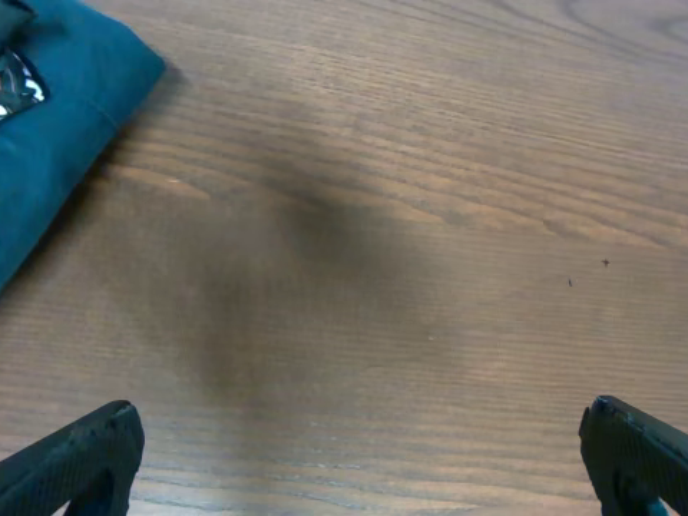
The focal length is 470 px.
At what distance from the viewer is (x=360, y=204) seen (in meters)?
0.32

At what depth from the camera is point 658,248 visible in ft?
1.16

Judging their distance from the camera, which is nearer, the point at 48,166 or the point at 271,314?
the point at 48,166

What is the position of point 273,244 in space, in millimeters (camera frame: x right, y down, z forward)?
(-45, -9, 302)

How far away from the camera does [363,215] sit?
319mm

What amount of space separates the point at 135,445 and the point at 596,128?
0.42 metres

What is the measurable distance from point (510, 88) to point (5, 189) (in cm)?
35.8

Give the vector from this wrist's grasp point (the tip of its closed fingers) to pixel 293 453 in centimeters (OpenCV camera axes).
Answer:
(-3.1, 7.5, 16.5)

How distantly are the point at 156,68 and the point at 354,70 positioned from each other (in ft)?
0.50

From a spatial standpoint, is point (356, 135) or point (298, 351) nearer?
point (298, 351)

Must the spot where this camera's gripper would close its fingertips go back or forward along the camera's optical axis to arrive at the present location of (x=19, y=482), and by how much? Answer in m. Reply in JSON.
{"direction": "back", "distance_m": 0.032}

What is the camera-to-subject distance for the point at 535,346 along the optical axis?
1.009 ft

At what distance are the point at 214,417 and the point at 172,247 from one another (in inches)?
4.14

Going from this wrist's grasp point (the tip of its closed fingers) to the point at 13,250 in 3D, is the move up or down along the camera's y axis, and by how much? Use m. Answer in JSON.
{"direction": "up", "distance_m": 0.038}

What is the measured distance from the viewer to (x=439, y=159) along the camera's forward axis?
34.7cm

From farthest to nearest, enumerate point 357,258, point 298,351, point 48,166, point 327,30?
point 327,30 → point 357,258 → point 298,351 → point 48,166

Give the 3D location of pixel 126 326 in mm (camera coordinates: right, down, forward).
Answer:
(-124, 39, 270)

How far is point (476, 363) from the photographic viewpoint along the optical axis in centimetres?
29.7

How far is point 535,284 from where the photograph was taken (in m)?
0.32

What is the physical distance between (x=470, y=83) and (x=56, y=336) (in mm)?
343

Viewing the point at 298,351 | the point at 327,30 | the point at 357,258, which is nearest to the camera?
the point at 298,351

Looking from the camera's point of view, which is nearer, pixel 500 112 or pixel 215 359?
pixel 215 359

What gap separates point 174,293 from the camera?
11.05 inches

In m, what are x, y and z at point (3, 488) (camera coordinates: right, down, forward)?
(-0.044, 0.030, 0.061)

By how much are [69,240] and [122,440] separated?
0.23 meters

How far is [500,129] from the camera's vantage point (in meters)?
0.37

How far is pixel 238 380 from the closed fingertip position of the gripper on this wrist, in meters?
0.19
